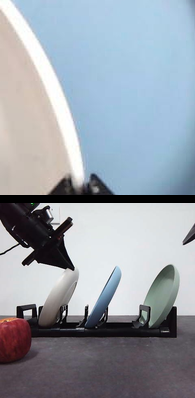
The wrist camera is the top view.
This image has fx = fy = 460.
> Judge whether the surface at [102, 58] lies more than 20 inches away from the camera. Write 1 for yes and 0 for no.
0
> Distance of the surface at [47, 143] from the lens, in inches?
5.5 inches
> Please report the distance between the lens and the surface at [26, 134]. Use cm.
14.8 centimetres
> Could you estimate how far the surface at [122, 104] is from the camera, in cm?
25.9 centimetres
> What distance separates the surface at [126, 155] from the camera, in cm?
25.8 centimetres
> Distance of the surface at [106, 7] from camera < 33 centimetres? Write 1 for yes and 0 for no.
1
